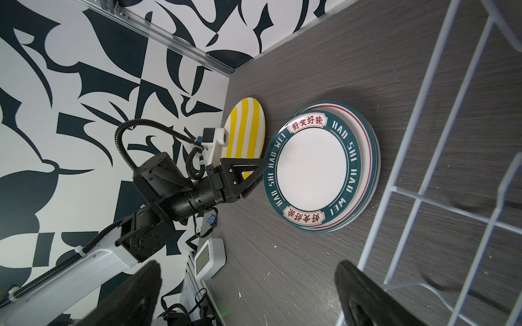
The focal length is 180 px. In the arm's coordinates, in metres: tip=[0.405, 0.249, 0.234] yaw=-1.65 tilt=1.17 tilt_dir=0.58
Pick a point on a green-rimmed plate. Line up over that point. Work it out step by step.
Green-rimmed plate: at (310, 166)
Where the gripper would land: (261, 270)
Gap right in the picture ≈ -0.100 m (measured parallel to the ground, though from here the point appears right of the landing spot)
Gap up in the picture ≈ 0.121 m
Picture right, in the arm's axes = (cos(yaw), sin(yaw)) = (cos(-1.65), sin(-1.65)) = (-0.079, -0.997)
Picture up, in the arm's axes = (-sin(yaw), cos(yaw)) = (0.997, -0.079)
Move = gap right × picture right + gap up × picture up = -0.100 × (-0.079, -0.997) + 0.121 × (0.997, -0.079) = (0.129, 0.090) m
Target = tip + move = (0.405, 0.249) + (0.129, 0.090) = (0.534, 0.339) m
Length of the move = √(0.129² + 0.090²) = 0.157 m
Lined up already (within 0.02 m)? 0.157 ≥ 0.02, so no
